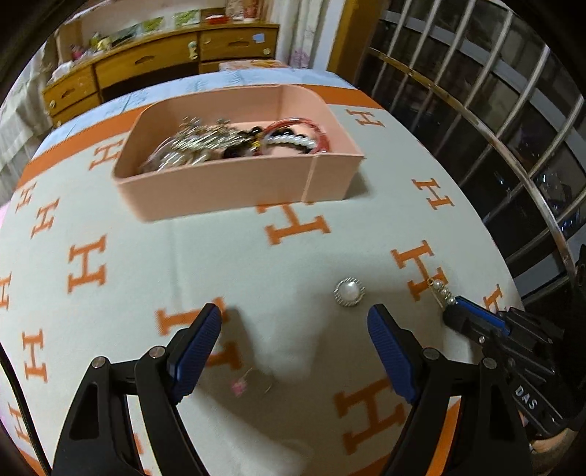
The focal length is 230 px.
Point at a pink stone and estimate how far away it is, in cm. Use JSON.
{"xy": [238, 387], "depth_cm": 10.6}
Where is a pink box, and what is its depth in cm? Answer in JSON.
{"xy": [219, 190], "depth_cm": 14.3}
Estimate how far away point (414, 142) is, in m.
0.27
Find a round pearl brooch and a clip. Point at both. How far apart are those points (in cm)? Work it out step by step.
Round pearl brooch: pixel (348, 292), depth ≈ 14.1 cm
Clip: pixel (439, 291), depth ≈ 14.8 cm
Difference across the image ≈ 8.1 cm
Depth difference = 14.8 − 14.1 = 0.7 cm
Straight-line distance = √(difference across the image² + depth difference²) = √(8.1² + 0.7²) = 8.1 cm
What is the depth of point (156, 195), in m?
0.13
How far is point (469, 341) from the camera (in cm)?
13.5
